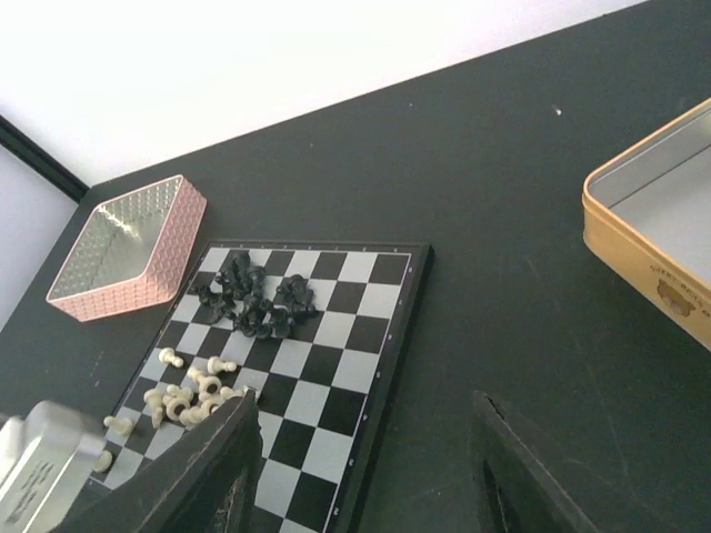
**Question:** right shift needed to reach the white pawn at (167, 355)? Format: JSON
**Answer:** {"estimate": false}

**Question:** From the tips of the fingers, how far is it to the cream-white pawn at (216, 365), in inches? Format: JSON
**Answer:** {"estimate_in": 12.5}

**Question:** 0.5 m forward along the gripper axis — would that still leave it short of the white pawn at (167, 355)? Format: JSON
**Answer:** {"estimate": false}

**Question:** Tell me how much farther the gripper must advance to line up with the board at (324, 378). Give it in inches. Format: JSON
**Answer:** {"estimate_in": 7.9}

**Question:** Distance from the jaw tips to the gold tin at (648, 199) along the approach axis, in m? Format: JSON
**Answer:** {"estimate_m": 0.254}

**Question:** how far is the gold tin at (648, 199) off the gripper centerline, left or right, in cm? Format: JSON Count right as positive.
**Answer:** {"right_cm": 22.1}

